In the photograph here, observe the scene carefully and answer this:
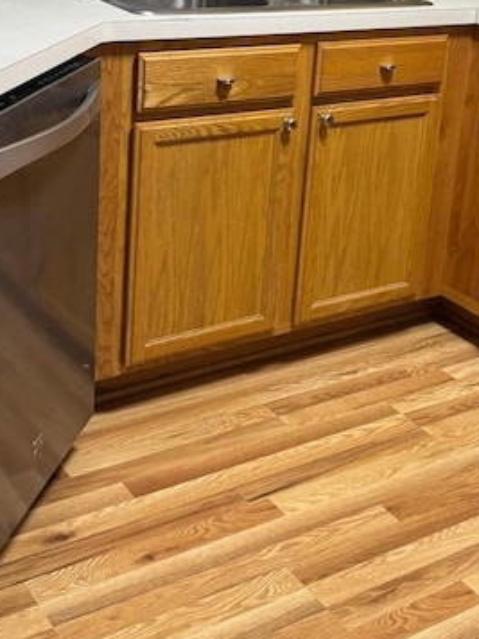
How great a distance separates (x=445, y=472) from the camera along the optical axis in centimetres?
240

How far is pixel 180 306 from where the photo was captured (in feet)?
8.21

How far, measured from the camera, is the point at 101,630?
1935 millimetres

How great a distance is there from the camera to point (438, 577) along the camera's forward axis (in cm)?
209

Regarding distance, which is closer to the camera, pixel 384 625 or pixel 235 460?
pixel 384 625

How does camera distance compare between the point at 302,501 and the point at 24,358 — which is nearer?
the point at 24,358

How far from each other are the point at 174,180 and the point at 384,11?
0.63 m

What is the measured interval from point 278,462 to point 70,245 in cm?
68

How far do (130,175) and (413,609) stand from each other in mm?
1001

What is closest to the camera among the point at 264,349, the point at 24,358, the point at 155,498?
the point at 24,358

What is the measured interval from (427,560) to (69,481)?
0.73 metres

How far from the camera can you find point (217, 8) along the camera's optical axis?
2.49 meters

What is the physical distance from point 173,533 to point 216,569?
130mm

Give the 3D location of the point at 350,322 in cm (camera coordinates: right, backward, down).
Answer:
(29, -293, 0)

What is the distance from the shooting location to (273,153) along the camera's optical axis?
97.5 inches

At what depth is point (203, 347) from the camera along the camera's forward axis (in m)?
2.58

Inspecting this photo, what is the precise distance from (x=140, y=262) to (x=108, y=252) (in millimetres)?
81

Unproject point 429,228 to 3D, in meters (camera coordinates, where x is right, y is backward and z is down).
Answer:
(0.49, -2.84, -0.23)

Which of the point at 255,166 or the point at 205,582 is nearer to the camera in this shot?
the point at 205,582

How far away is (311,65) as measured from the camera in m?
2.44

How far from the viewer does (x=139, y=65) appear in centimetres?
219

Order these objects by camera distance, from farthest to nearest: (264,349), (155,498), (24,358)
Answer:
(264,349)
(155,498)
(24,358)

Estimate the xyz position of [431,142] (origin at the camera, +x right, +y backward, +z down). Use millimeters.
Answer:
(481, -2723, -440)
